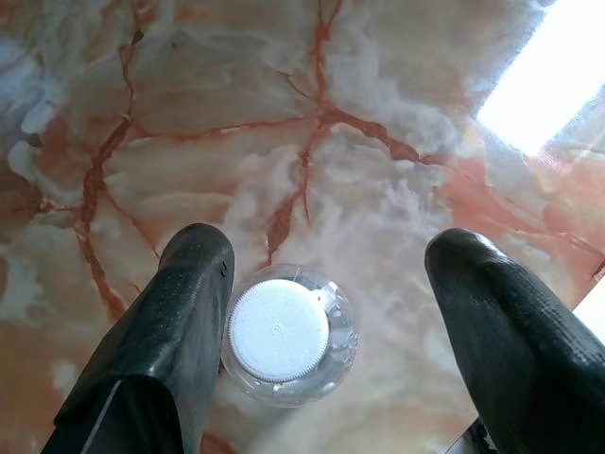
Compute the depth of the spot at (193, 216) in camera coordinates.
26.4 centimetres
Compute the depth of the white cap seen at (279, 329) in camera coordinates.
10.4 centimetres
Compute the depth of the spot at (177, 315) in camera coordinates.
6.2 centimetres
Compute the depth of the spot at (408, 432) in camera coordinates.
22.0 centimetres
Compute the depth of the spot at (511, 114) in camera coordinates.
27.8 centimetres
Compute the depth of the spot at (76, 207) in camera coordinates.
26.9 centimetres
